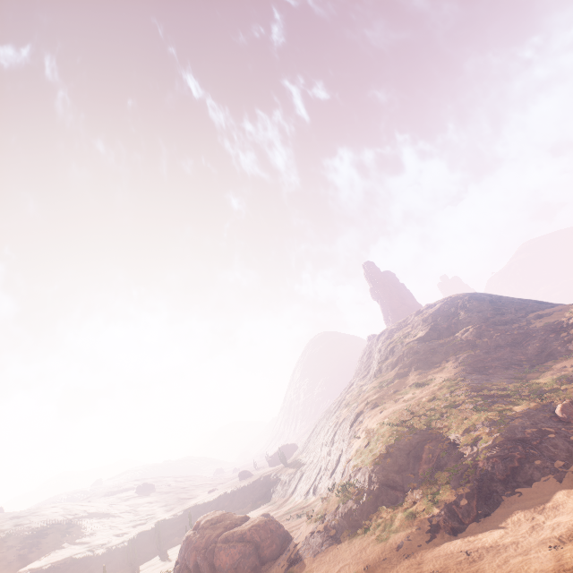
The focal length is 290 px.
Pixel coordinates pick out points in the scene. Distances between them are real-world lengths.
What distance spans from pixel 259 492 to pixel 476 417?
53.2m

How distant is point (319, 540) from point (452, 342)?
131 feet

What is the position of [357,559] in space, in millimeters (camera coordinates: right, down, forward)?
(4344, 16637, 17484)

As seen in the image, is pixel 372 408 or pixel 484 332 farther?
pixel 484 332

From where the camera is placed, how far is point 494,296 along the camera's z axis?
192 ft

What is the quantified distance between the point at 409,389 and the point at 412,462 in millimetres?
18587

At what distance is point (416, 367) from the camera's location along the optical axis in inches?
1887

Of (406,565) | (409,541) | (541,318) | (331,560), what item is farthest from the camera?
(541,318)

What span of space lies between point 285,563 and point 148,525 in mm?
55069

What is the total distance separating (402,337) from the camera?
2504 inches

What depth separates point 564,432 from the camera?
20922 millimetres

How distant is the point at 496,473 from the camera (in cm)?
1967

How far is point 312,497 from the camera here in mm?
42625

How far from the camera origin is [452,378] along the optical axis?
37.8m

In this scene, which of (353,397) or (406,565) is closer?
(406,565)

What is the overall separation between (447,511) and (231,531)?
17.9 metres

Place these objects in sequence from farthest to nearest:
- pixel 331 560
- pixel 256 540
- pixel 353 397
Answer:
pixel 353 397 > pixel 256 540 > pixel 331 560

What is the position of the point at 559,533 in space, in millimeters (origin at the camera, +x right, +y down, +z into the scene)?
(13143, 11892, 13812)

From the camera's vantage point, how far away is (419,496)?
20062 millimetres

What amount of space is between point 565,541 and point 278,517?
38.2 metres

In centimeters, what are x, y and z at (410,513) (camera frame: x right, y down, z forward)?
(837, 1531, 1933)

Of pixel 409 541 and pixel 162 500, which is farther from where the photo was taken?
pixel 162 500

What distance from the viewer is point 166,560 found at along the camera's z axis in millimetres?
43750
